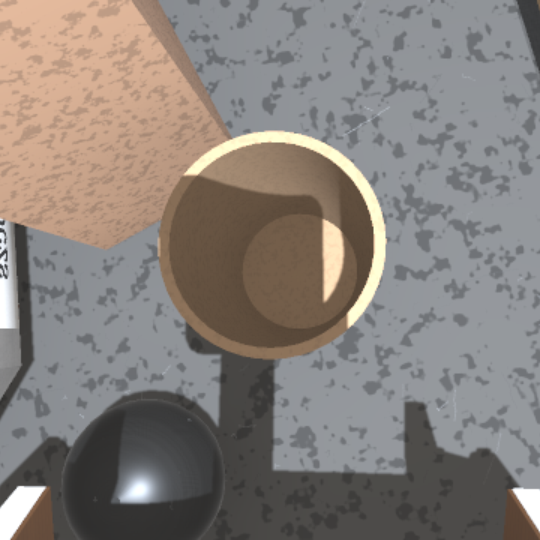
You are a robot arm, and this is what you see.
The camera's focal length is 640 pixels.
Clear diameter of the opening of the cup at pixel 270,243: 0.054 meters
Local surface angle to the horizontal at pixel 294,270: 0°
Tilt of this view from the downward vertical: 9°
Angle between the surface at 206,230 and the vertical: 2°
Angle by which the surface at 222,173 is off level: 90°
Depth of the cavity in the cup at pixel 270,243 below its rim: 0.086 meters
